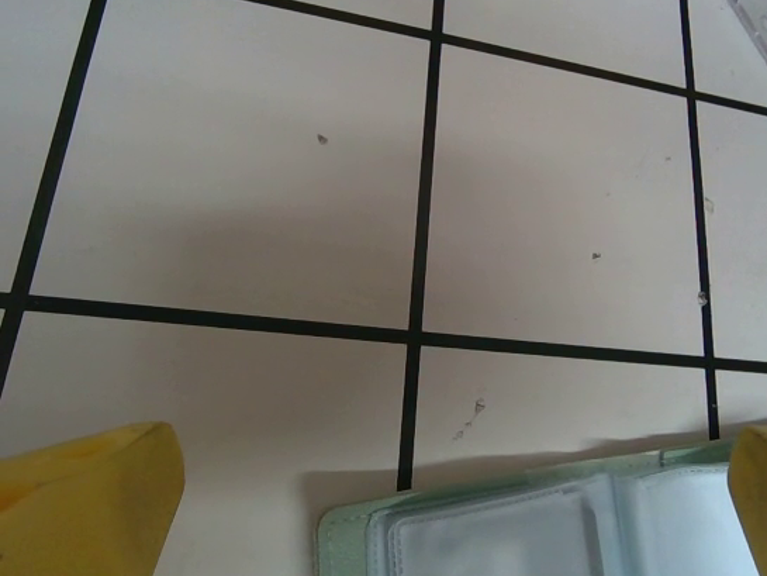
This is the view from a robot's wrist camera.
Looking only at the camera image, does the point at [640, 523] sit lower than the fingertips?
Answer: yes
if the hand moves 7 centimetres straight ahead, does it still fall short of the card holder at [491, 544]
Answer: no
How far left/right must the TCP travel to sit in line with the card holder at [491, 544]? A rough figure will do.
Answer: 0.01 metres right
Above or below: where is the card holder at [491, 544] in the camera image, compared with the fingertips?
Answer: below
